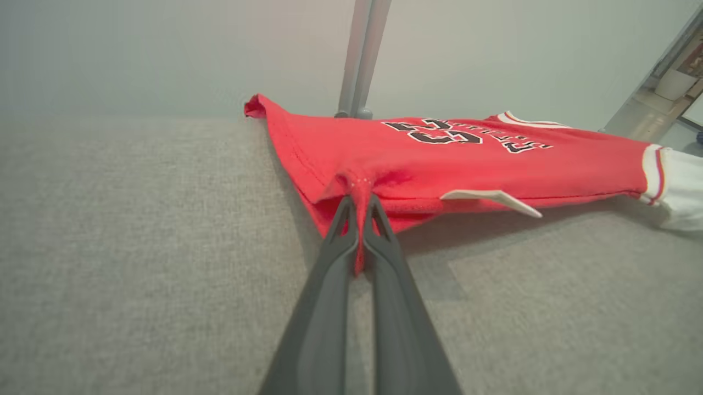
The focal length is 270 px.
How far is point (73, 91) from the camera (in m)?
0.426
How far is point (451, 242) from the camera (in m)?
0.166
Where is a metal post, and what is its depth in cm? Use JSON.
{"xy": [362, 55], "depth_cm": 54.4}
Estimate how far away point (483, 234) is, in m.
0.177
